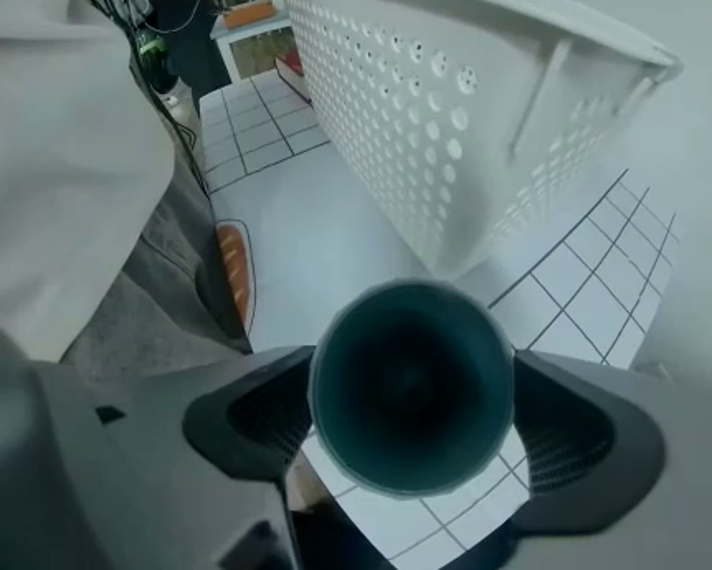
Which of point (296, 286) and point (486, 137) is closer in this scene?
point (486, 137)

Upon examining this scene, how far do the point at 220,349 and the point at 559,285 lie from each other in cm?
33.2

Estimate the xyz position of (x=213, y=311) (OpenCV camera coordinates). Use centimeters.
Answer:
(-14.0, 2.9, 24.7)

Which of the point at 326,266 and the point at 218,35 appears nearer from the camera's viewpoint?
the point at 326,266

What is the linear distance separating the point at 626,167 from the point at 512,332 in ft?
1.410

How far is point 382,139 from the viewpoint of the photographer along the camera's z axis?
0.509 ft

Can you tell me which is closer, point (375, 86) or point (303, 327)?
point (375, 86)

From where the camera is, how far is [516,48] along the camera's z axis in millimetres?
39

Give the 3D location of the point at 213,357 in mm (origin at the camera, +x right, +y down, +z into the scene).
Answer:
(-122, 64, 214)

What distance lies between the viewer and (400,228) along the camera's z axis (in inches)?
9.22

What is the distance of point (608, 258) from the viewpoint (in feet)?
0.676

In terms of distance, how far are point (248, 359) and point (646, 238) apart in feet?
1.519

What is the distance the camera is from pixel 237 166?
1.036 ft

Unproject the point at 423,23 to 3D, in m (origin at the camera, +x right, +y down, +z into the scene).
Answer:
(0.019, -0.095, 0.058)

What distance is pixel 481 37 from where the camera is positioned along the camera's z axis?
0.044m

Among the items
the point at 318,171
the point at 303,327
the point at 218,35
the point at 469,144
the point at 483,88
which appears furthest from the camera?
the point at 218,35

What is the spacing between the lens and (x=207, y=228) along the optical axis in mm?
264

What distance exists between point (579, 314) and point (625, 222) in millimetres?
195

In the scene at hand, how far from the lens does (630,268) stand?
0.196 m

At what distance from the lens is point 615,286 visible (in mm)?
193

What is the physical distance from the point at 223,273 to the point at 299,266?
0.081 meters

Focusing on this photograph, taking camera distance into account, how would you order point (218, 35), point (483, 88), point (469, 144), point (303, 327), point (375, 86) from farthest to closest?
1. point (218, 35)
2. point (303, 327)
3. point (375, 86)
4. point (469, 144)
5. point (483, 88)

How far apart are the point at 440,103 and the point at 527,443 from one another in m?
0.138
